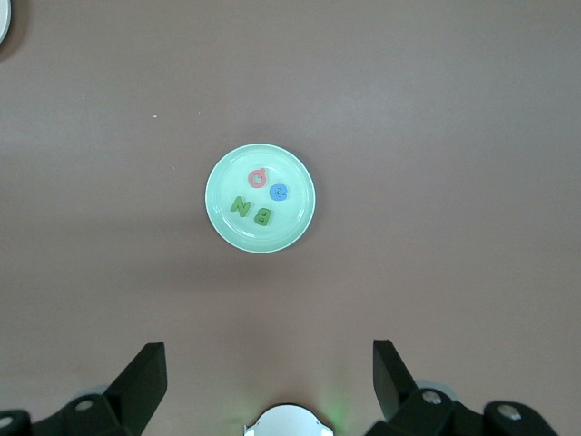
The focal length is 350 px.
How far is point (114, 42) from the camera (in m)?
0.616
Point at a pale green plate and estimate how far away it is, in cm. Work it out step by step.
Position in the image: (259, 188)
Endpoints: (205, 198), (314, 198)
Size in pixels = 314 - 205 = 109 px
Physical size ≈ 19.7 cm
Distance = focal length × physical size / size in pixels = 350 × 19.7 / 109 = 63.3 cm
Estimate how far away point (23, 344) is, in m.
0.730
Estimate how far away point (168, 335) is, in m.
0.715
